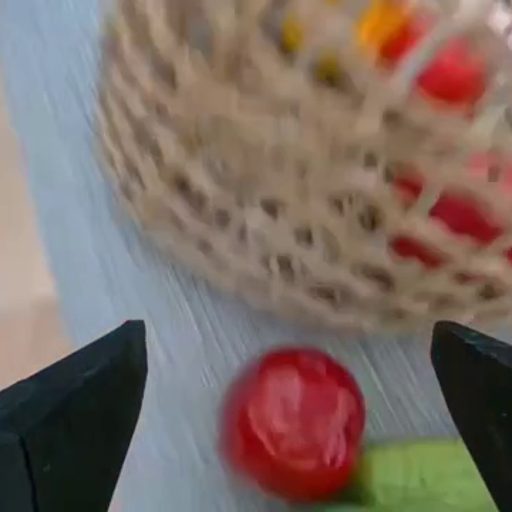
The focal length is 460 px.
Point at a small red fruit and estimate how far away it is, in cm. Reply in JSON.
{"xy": [293, 421], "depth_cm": 17.0}
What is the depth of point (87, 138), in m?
0.286
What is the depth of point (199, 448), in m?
0.211
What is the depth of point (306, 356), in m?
0.187
